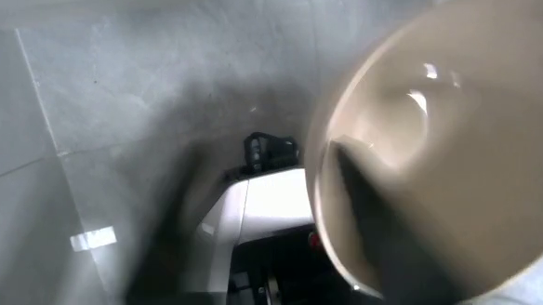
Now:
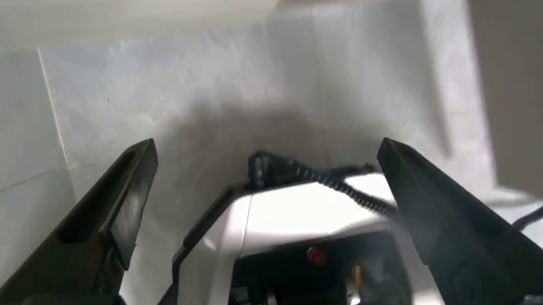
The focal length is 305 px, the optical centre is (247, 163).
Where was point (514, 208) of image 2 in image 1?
hidden
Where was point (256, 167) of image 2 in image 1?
[252, 150]
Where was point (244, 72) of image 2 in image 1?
[238, 47]
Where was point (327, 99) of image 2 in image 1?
[328, 73]
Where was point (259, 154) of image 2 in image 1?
[255, 136]
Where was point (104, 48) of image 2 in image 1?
[87, 26]
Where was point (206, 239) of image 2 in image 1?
[204, 225]
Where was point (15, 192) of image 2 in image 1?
[1, 184]
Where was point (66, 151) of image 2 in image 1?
[55, 137]
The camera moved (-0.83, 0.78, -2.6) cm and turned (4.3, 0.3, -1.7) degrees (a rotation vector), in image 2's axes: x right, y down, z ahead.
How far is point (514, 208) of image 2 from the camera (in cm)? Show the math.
Same point in image 1: hidden, so can't triangulate
Depth: about 86.1 cm
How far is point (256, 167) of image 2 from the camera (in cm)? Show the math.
Same point in image 1: (252, 150)
Lens distortion: small
Corrected for the turn = (252, 150) rotated by (-4.3, -0.3, 1.7) degrees = (250, 173)
Shift in x = 250 - 256 = -6 px, too small to triangulate
Depth: about 47.7 cm
